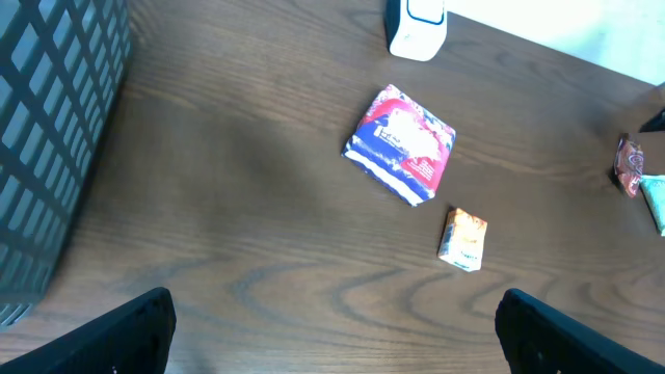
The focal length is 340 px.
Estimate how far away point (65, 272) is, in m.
0.320
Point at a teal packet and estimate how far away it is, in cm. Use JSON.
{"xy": [649, 180], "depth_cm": 72.9}
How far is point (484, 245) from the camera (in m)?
0.514
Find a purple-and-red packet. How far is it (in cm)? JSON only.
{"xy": [400, 141], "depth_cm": 46.4}
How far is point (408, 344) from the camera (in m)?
0.419
